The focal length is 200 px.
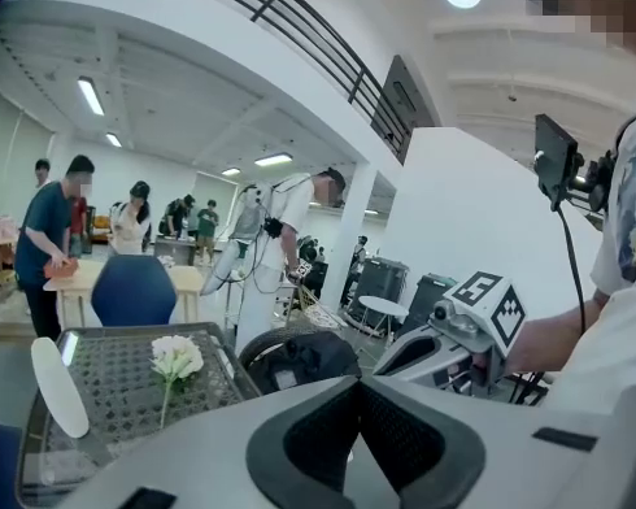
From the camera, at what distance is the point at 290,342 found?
2.954ft

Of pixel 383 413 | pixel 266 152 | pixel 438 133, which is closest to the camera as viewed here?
pixel 383 413

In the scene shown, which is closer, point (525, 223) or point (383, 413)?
point (383, 413)

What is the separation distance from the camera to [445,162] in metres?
2.879

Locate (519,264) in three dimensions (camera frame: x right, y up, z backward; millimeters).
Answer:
(2879, -40, -1934)

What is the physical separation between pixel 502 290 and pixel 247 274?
1.266 metres

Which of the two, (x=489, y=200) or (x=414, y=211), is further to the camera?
(x=414, y=211)

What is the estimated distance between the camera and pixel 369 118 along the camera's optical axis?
9.288 ft

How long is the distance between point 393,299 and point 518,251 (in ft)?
6.778

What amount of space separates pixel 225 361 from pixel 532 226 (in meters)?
3.750

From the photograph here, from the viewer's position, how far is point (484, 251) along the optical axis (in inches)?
91.14

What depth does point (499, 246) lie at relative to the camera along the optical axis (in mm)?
2180

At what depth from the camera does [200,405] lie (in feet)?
1.290

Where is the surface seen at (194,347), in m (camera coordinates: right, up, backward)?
(-0.380, -0.261, -0.511)

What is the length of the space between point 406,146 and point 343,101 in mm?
2143

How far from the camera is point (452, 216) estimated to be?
2728 mm

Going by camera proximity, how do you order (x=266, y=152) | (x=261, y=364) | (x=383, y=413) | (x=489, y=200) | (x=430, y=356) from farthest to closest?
(x=266, y=152), (x=489, y=200), (x=261, y=364), (x=430, y=356), (x=383, y=413)

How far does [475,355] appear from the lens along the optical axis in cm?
14.0

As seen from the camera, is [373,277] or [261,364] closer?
[261,364]

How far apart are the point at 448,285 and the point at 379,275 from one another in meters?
0.967

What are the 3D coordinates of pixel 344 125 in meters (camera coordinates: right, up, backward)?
(0.286, 1.670, -2.319)

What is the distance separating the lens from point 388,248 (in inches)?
136.71

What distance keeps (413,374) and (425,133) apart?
4403mm
